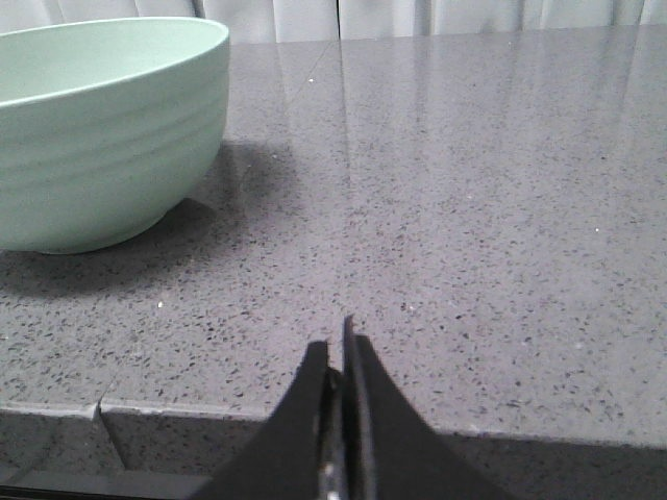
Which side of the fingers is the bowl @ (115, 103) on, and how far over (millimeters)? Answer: Just about 91 millimeters to the left.
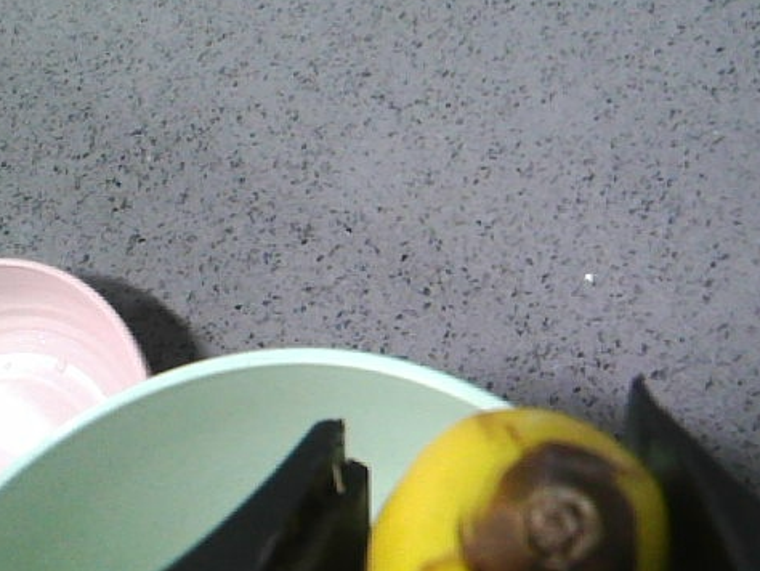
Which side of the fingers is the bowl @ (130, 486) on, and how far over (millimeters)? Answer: Just about 83 millimeters to the left.
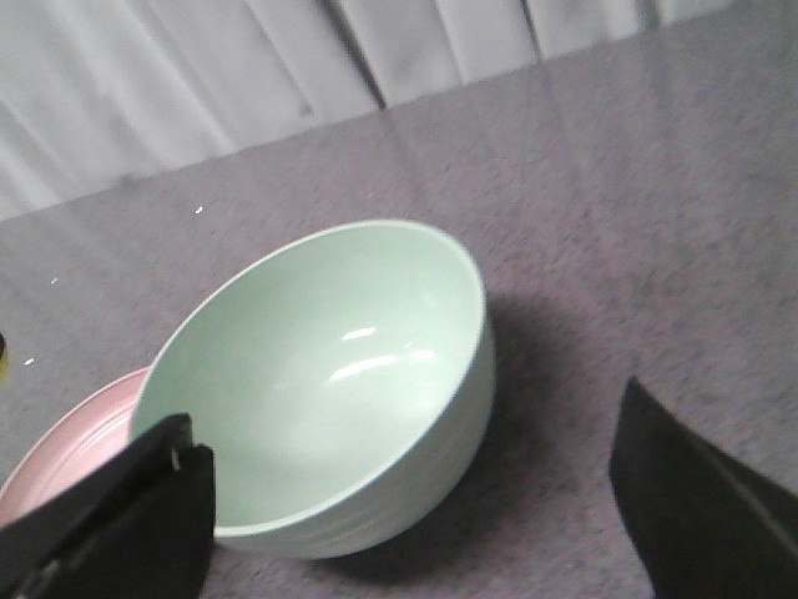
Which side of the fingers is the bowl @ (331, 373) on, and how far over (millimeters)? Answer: Just about 47 millimeters to the left.
